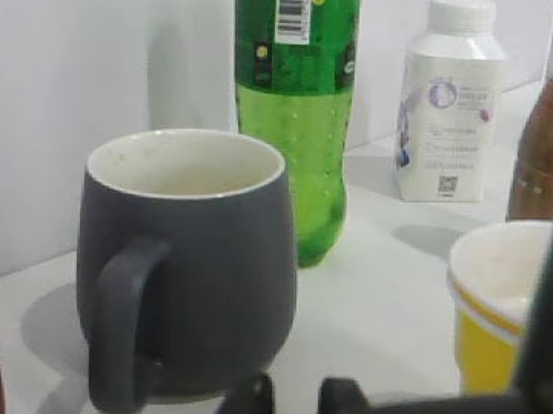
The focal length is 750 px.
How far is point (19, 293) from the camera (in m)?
0.36
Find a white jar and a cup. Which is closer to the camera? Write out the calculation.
White jar: at (452, 82), depth ≈ 44.5 cm
Cup: at (186, 284), depth ≈ 26.8 cm
Comparison: 26.8 < 44.5
Answer: cup
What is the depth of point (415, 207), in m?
0.47
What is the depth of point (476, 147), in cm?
46.3
